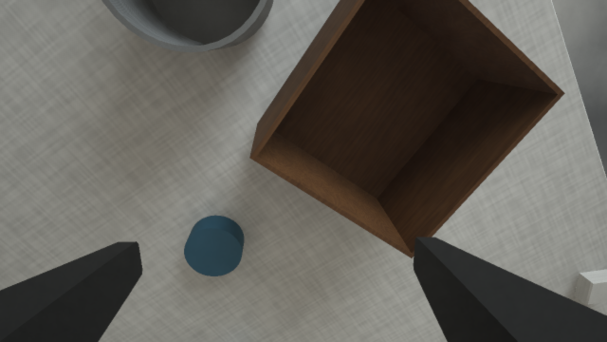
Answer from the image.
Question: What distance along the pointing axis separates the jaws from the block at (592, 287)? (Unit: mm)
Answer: 178

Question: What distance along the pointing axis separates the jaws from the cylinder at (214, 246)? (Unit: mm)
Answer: 141

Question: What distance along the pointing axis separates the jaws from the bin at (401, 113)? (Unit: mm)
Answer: 160

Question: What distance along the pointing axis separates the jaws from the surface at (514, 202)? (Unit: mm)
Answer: 179

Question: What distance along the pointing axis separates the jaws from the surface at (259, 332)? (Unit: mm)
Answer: 176

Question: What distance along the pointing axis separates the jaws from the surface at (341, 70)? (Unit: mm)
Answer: 153

